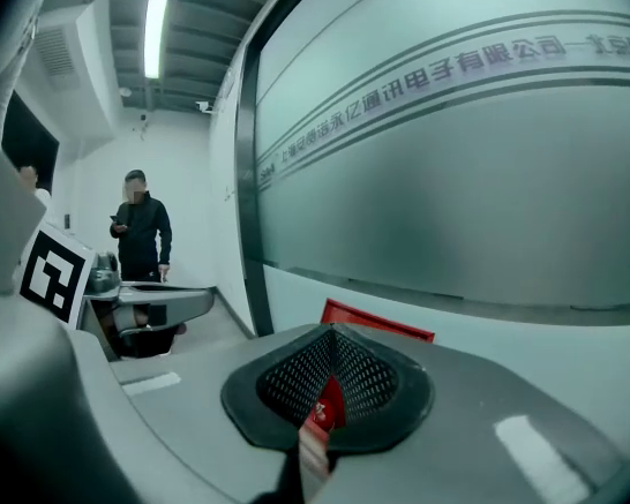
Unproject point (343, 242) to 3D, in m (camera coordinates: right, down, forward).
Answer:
(0.088, -0.029, 0.536)

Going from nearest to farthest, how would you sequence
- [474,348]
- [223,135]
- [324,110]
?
[474,348] → [324,110] → [223,135]

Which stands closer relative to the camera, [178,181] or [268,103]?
[268,103]

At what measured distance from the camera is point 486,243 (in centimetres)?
24.2

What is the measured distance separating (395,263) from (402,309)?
0.126m

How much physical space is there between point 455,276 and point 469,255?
5.4 cm

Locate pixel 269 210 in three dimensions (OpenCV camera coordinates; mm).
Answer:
(-241, -215, 888)

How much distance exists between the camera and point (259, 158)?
2.990 ft

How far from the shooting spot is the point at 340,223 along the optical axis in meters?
0.527

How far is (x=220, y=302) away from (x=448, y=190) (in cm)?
267.5

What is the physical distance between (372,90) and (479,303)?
586 millimetres

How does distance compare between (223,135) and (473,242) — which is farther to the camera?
(223,135)

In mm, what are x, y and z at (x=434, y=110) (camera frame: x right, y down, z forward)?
(249, -301, 250)

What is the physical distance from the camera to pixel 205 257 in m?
2.460

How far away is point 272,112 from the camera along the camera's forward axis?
0.739 m

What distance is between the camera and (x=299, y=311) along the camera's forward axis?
32.03 inches

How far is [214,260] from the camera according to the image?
91.90 inches

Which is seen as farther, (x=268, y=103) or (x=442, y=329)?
(x=268, y=103)

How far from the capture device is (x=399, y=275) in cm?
40.6

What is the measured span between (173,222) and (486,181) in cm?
310.3

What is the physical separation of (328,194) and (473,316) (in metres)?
0.518

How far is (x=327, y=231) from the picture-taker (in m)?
0.583

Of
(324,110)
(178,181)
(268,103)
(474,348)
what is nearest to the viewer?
(474,348)
